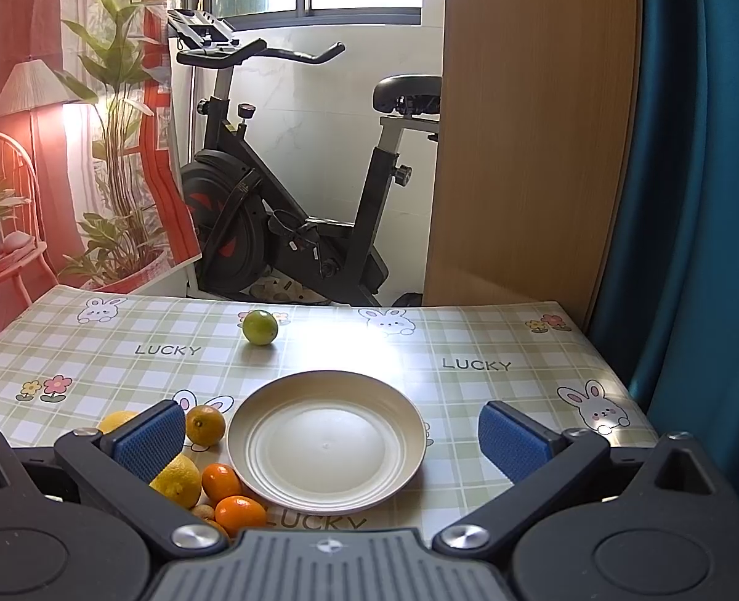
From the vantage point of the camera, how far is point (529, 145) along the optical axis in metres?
0.654

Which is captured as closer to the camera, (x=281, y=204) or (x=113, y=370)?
(x=113, y=370)

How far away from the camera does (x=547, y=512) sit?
6.5cm

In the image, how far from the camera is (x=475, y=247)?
77.3cm

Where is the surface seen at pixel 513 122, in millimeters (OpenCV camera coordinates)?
(227, -271, 649)

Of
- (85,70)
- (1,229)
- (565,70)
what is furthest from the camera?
(85,70)

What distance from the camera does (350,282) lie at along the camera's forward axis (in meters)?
1.321

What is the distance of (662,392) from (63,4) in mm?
1399

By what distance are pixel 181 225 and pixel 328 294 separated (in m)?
0.514

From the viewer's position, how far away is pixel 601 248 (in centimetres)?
66.7

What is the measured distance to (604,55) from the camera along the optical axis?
0.540 metres

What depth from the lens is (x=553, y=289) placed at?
738 mm

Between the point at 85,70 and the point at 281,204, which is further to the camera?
the point at 281,204

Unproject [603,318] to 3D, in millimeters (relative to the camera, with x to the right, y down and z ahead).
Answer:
(388, 31, 688)

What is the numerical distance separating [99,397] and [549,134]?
71.9 centimetres

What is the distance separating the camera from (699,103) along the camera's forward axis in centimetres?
42.3

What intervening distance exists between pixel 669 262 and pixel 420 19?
107.5 cm

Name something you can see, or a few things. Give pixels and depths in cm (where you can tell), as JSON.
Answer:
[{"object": "green checked cloth", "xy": [98, 360], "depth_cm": 53.0}, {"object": "green lime", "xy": [260, 327], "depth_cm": 57.4}, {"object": "empty cream plate", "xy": [326, 443], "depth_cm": 44.4}, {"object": "exercise bike", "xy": [283, 206]}, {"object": "teal curtain", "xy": [733, 132]}, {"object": "wooden panel", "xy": [536, 101], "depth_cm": 61.9}]
